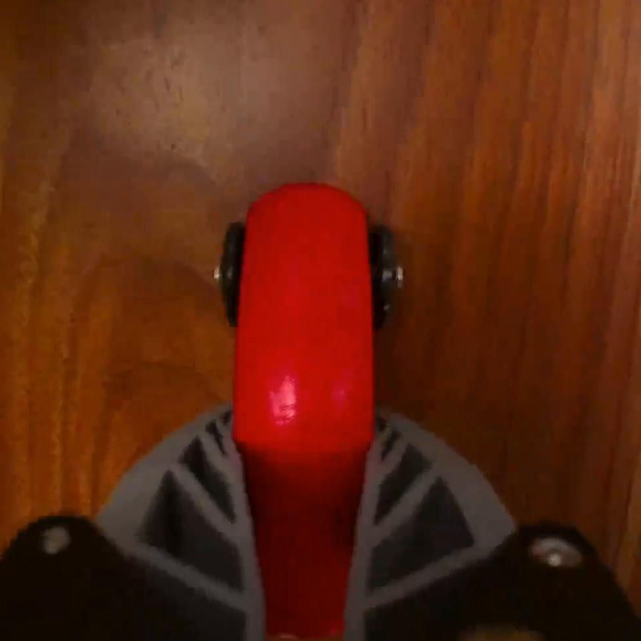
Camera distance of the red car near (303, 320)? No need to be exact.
~101 mm
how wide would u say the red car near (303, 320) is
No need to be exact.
~22 mm
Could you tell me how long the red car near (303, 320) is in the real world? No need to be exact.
~80 mm
